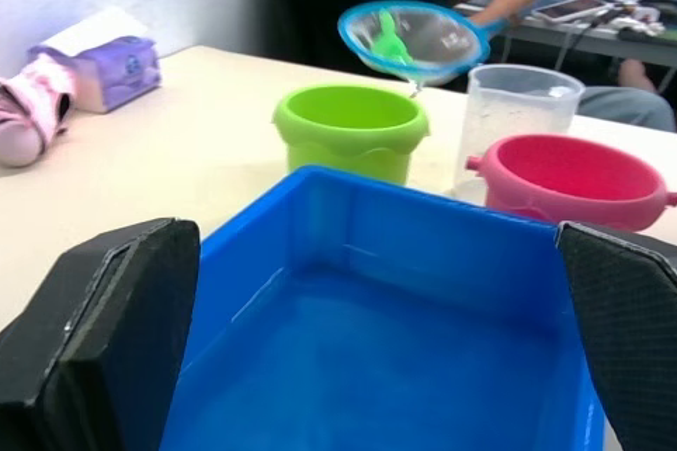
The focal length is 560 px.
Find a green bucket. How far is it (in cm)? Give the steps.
Position in the image: (370, 141)
Endpoints: (274, 121), (420, 140)
Apparent span = sqrt((420 - 274)^2 + (140 - 121)^2) = 147 px
Physical span ≈ 10.9 cm
Distance = focal length * physical span / apparent span = 560 * 10.9 / 147 = 41.5 cm
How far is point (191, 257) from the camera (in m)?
0.10
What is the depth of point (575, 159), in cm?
40.7
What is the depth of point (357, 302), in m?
0.36
